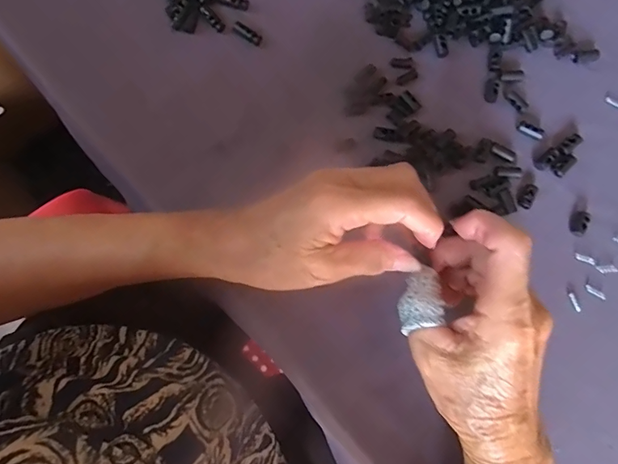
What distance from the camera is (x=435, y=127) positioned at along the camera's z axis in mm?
344

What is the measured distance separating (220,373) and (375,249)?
0.192 metres

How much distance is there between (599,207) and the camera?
341 millimetres

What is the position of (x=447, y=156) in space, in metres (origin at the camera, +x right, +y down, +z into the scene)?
(0.107, -0.059, 0.337)

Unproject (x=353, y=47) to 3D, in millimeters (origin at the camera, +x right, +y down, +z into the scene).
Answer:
(36, -151, 351)

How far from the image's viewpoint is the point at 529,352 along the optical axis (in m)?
0.232

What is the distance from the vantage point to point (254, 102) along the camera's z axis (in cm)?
33.9

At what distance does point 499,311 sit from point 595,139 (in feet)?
0.690

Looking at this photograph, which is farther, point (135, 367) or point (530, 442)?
point (135, 367)

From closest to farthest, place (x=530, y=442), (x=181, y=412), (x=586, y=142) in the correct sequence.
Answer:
(x=530, y=442) < (x=181, y=412) < (x=586, y=142)

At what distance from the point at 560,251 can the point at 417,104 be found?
155 mm

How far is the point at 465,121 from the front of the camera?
1.133ft

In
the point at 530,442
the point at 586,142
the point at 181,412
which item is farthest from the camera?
the point at 586,142

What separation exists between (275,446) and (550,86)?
370mm

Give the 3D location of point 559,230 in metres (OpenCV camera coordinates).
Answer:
(0.188, -0.002, 0.335)

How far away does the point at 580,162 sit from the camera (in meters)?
0.347

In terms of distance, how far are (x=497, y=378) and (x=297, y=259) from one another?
0.122 m

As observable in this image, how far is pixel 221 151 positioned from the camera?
332 millimetres

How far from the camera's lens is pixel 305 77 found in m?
0.346

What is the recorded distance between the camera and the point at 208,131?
33.2 cm

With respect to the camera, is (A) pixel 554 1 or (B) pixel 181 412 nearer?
(B) pixel 181 412

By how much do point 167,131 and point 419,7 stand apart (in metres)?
0.231

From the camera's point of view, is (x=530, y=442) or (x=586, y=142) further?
(x=586, y=142)
